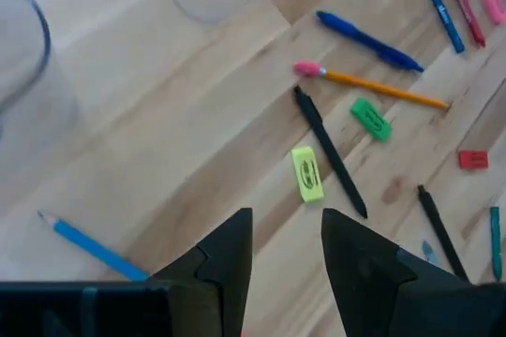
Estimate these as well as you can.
The blue pencil @ (63,228) is positioned to the gripper's left.
From the current fingertip position, the orange pencil @ (306,68) is reached by moving 3.0 centimeters to the right, 4.8 centimeters up and 21.6 centimeters forward.
The lateral move that lines the hand up with the red pencil @ (482,41) is 27.0 centimeters to the right.
Projected onto the approach axis, the distance from the fingertips to the blue pencil @ (63,228) comes to 9.0 centimeters.
To be aimed dead at the blue pencil @ (63,228), I should move in my camera view down.
